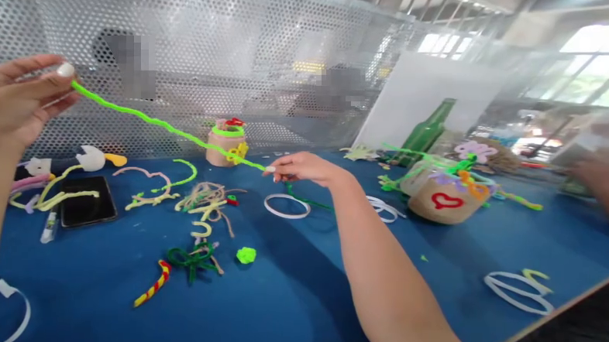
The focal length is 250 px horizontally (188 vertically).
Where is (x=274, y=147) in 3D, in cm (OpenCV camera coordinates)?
(-9.9, -10.5, 83.7)

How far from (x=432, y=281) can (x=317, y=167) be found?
254 millimetres

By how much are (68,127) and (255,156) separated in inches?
20.41

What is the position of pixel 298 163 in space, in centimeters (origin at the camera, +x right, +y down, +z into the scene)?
(-1.1, -1.8, 43.6)

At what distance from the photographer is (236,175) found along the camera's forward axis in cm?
56.8

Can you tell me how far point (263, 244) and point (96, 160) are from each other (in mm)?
409

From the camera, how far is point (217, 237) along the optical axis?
34.9cm

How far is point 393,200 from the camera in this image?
659 millimetres

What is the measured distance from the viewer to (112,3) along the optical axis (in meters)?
1.95

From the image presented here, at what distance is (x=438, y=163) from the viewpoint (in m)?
0.66

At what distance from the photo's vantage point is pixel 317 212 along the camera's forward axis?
0.50 meters

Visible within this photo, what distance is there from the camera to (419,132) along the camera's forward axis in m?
0.88

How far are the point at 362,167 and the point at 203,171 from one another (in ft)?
1.66

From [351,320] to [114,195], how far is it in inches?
16.27

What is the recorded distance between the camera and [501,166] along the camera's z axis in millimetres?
1175

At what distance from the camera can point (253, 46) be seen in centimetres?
234.6

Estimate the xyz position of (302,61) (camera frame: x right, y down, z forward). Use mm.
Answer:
(-30, -1480, 2646)

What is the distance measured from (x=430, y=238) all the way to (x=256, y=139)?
608 mm
